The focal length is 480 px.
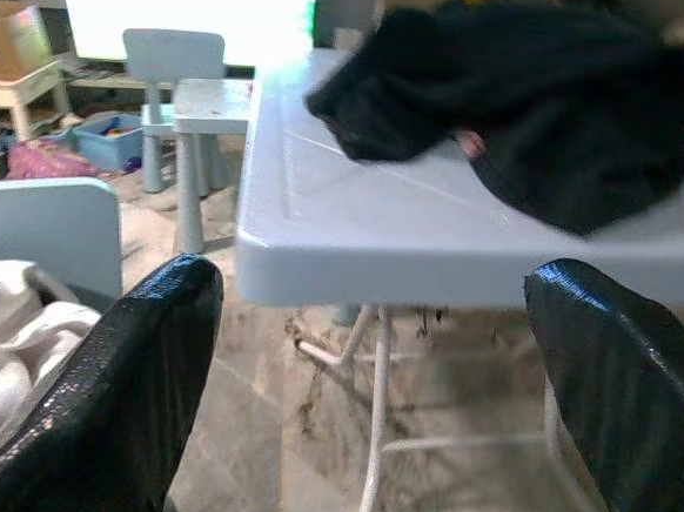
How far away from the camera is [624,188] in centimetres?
28.7

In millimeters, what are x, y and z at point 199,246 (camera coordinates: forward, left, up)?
(1482, 451, 31)

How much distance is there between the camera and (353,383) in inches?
43.68

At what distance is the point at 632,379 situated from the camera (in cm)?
6.9

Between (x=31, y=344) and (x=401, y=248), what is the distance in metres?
0.29

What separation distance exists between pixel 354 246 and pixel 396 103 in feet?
0.60

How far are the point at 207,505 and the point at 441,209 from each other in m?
0.80

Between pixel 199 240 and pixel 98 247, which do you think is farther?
pixel 199 240

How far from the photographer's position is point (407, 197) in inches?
12.42

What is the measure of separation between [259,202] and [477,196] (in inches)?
5.91

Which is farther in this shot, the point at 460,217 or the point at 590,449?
the point at 460,217

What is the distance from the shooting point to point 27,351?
349 mm

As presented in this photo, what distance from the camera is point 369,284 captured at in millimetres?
260

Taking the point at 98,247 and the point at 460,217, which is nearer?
the point at 460,217

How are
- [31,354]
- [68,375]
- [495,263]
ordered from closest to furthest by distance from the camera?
[68,375] < [495,263] < [31,354]

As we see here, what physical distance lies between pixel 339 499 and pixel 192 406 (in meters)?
0.91

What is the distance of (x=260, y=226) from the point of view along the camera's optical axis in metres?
0.26

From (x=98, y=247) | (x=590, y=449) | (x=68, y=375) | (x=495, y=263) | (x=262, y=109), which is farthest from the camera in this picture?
(x=98, y=247)

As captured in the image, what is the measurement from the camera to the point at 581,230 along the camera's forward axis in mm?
286

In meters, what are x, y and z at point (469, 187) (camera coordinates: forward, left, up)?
(0.339, -0.092, 0.050)

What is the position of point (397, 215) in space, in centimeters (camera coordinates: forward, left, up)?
(29.3, -3.5, 2.5)

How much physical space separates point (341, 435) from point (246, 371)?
274 millimetres

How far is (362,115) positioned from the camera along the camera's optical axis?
391 millimetres
